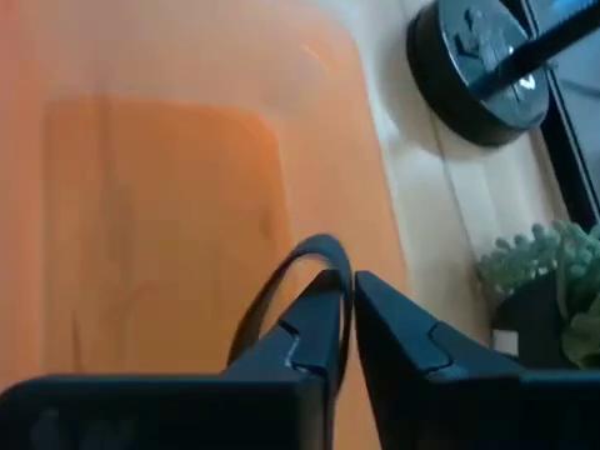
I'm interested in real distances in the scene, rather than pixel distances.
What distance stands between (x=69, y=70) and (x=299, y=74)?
0.119 meters

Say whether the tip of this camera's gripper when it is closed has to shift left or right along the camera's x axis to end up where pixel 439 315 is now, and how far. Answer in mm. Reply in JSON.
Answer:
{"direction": "right", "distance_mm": 68}

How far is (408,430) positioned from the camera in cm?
6.8

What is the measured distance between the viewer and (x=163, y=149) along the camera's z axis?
0.624 feet

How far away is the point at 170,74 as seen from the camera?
20.4 cm

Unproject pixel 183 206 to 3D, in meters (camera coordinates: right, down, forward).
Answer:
(-0.053, -0.008, 0.187)

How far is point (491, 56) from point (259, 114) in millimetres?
189

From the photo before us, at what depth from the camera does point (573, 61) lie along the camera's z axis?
2.434 m

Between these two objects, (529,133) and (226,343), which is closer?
(226,343)

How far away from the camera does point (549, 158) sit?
13.57 inches

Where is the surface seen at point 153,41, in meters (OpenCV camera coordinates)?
(-0.073, -0.091, 0.204)

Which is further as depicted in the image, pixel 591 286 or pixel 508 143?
pixel 508 143

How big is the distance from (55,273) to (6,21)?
111mm

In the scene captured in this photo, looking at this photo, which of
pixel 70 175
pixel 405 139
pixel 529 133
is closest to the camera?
pixel 70 175

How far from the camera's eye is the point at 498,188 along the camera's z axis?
0.983ft

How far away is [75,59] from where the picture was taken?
185 mm

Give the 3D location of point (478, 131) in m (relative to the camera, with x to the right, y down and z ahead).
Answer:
(0.129, -0.067, 0.288)

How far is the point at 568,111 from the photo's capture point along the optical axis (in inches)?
13.56

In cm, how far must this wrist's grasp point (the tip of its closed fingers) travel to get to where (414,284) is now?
14.0

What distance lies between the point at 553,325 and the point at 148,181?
0.208 m

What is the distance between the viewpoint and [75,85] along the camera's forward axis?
0.594 ft

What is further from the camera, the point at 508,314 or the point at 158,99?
the point at 508,314

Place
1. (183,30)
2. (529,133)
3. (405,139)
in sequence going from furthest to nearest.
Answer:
(529,133), (405,139), (183,30)

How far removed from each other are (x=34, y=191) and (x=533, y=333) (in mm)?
243

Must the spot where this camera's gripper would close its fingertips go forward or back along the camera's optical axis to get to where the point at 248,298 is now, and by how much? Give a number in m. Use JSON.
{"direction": "forward", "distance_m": 0.079}

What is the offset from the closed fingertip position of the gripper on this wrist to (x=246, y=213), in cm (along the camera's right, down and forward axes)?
(-4.1, -2.4, 9.1)

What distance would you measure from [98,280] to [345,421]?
125mm
